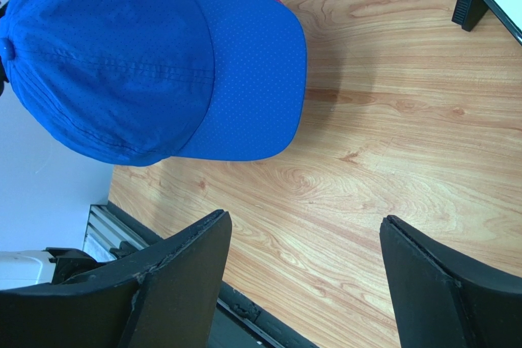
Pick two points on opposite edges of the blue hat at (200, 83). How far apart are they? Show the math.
Physical size ≈ 23.3 cm
Endpoints: (10, 83), (305, 83)
Apparent size = 305 - 10 = 295 px
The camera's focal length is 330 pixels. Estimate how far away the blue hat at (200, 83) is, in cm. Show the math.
Depth = focal length × physical size / apparent size = 330 × 23.3 / 295 = 26.1 cm
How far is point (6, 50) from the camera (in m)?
0.23
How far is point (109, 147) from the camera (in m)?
0.28
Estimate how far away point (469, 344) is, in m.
0.07
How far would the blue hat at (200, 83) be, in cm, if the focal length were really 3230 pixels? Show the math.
Depth = focal length × physical size / apparent size = 3230 × 23.3 / 295 = 255.1 cm
